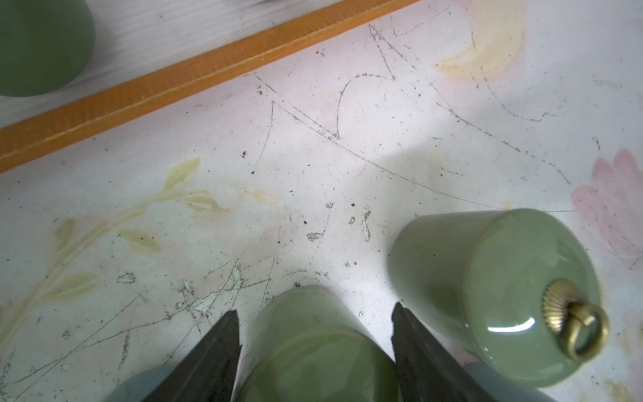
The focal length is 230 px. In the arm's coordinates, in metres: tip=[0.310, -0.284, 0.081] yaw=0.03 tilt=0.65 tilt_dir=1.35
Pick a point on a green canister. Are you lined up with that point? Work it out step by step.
Green canister: at (312, 347)
Spot straight below the gripper: (317, 323)
Error right in the image ≈ -0.004 m
Error up in the image ≈ -0.005 m
Image right, in the arm's axes = (cos(yaw), sin(yaw)) = (cos(0.03), sin(0.03)) = (1.000, 0.030)
Image up, in the arm's axes = (-sin(yaw), cos(yaw)) = (-0.030, 1.000)
Move = error right × image right + error up × image up = -0.004 × (1.000, 0.030) + (-0.005) × (-0.030, 1.000) = (-0.004, -0.005) m
Goal = tip + move = (0.310, -0.284) + (-0.004, -0.005) = (0.306, -0.289) m
Distance to move = √((-0.004)² + (-0.005)²) = 0.006 m
Lined up (within 0.02 m)? 0.006 < 0.02, so yes
